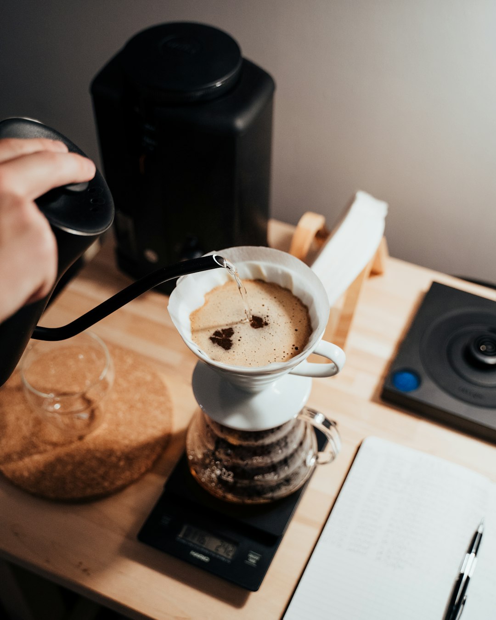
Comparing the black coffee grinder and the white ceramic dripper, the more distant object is the black coffee grinder.
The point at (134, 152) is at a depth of 869 mm.
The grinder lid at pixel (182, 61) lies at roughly 830 mm from the camera.
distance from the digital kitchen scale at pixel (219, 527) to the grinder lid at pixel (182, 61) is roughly 425 mm
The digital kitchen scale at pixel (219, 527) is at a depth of 789 mm.
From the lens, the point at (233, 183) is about 853 mm away.
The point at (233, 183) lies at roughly 853 mm from the camera.
